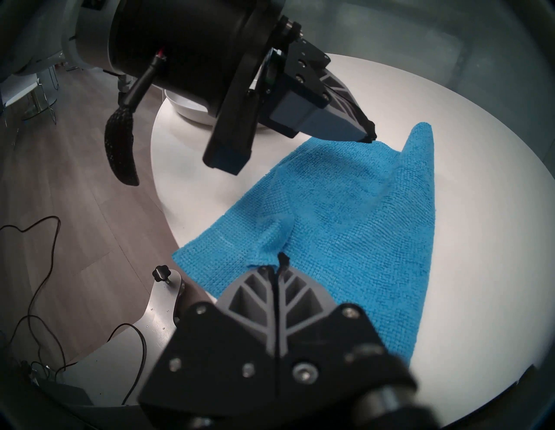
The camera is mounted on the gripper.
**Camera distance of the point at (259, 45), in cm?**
approx. 8.4 centimeters

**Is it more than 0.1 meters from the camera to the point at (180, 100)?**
yes

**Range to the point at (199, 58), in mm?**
approx. 90 millimeters

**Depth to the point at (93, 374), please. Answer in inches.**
approx. 18.7 inches

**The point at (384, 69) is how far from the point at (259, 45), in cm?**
approx. 66.9 centimeters

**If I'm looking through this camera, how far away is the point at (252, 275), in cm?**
approx. 9.8 centimeters

